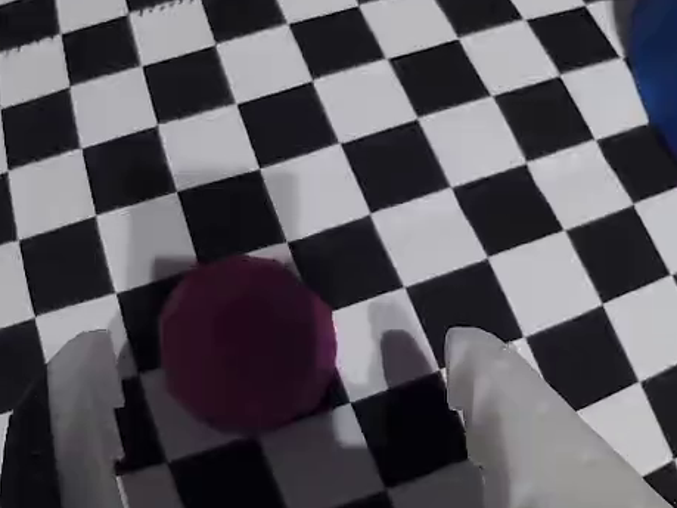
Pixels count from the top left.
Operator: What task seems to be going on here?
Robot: Picking up or placing an object
Operator: Camera distance of the pink ball at (247, 341)? Reply in plain English.
Robot: The camera depth at the pink ball at (247, 341) is 5.6 inches.
Operator: What's the camera depth reading for the checkered mat at (334, 89)? Reply in plain English.
Robot: The checkered mat at (334, 89) lies at roughly 7.9 inches from the camera.
Operator: What's the depth to the spot at pixel (230, 83)? Reply in plain English.
Robot: Along the camera's viewing axis, the spot at pixel (230, 83) is 7.9 inches out.
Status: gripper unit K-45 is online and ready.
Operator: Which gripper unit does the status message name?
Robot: The status message names gripper unit K-45.
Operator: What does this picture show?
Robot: A dark pink, faceted round object sits between two pale gripper fingers above a black-and-white checkered surface.
Operator: What's the 3D distance the checkered mat at (334, 89) to the pink ball at (247, 341)? Reply in plain English.
Robot: The straight-line distance between the checkered mat at (334, 89) and the pink ball at (247, 341) is 3.2 inches.
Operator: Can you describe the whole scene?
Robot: A black-and-white checkered surface fills most of the view. A dark pink, many-sided round object is near the bottom, with a pale gripper finger on each side of it. Part of something blue with a curved edge shows at the upper right.
